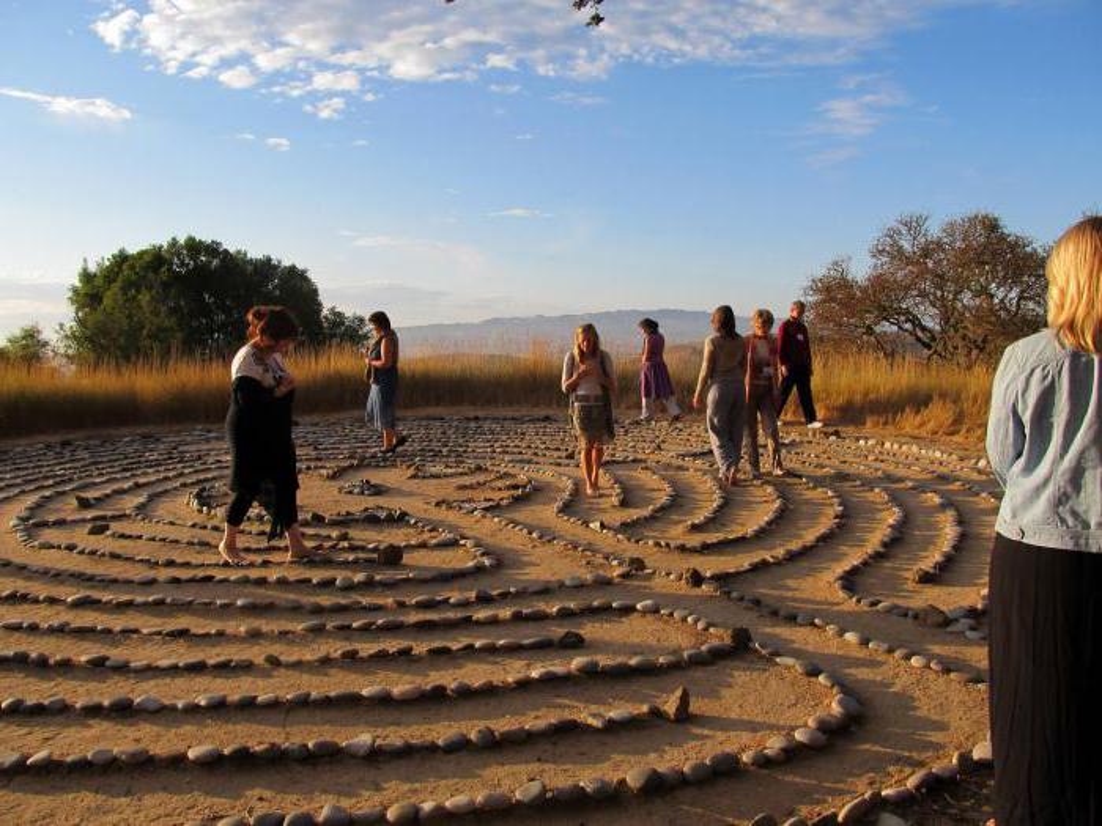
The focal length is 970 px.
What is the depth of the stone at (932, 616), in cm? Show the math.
Endpoints: (917, 609), (948, 625)
Physical size ≈ 18.7 cm
Size in pixels = sqrt((948 - 917)^2 + (625 - 609)^2) = 35 px
Distance = focal length * physical size / size in pixels = 970 * 18.7 / 35 = 518.3 cm
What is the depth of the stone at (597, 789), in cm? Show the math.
Endpoints: (582, 787), (617, 787)
Physical size ≈ 12.6 cm
Size in pixels = 617 - 582 = 35 px
Distance = focal length * physical size / size in pixels = 970 * 12.6 / 35 = 349.2 cm
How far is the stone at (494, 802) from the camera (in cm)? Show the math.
Endpoints: (476, 803), (512, 800)
Physical size ≈ 12.6 cm
Size in pixels = sqrt((512 - 476)^2 + (803 - 800)^2) = 36 px
Distance = focal length * physical size / size in pixels = 970 * 12.6 / 36 = 339.5 cm
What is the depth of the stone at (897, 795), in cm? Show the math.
Endpoints: (881, 798), (914, 793)
Physical size ≈ 11.7 cm
Size in pixels = sqrt((914 - 881)^2 + (798 - 793)^2) = 33 px
Distance = focal length * physical size / size in pixels = 970 * 11.7 / 33 = 343.9 cm
